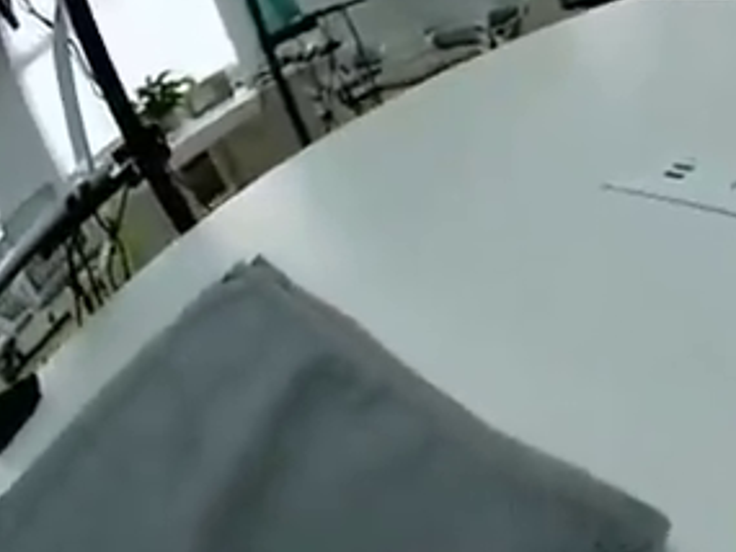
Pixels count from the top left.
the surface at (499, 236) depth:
27.6 cm
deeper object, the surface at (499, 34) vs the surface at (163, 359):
the surface at (499, 34)
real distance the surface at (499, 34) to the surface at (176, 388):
341.7 cm
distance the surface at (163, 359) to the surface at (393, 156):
25.3 cm
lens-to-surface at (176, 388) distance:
30.9 cm
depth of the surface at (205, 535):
19.7 cm
